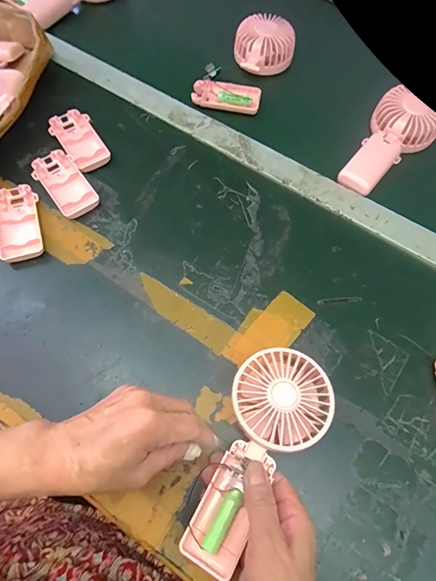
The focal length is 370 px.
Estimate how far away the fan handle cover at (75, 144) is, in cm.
46.5
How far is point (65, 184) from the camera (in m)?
0.428
